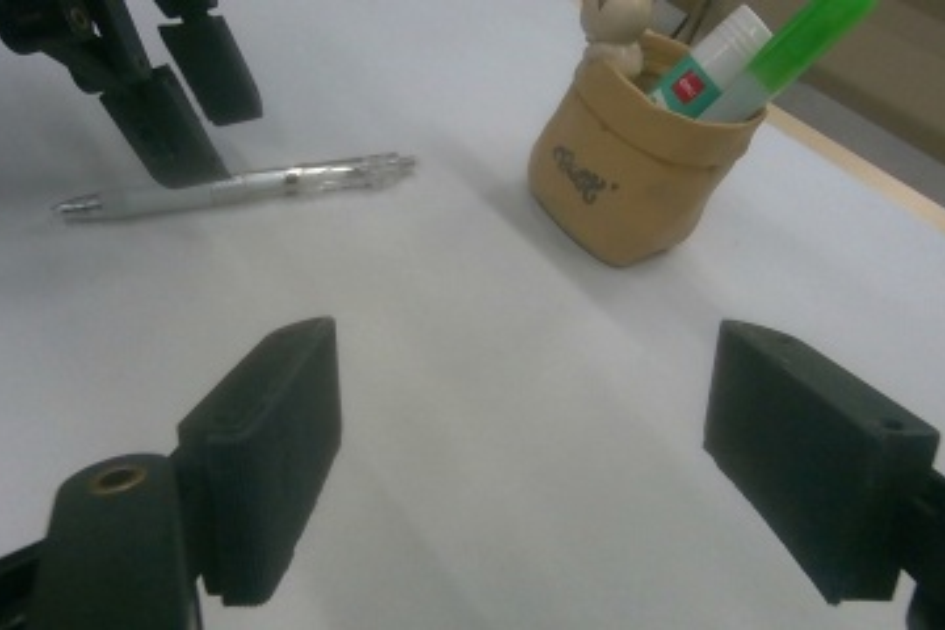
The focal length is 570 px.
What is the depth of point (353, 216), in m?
0.248
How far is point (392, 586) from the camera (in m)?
0.156
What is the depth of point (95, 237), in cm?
21.1
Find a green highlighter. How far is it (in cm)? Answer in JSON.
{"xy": [815, 30], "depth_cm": 19.5}
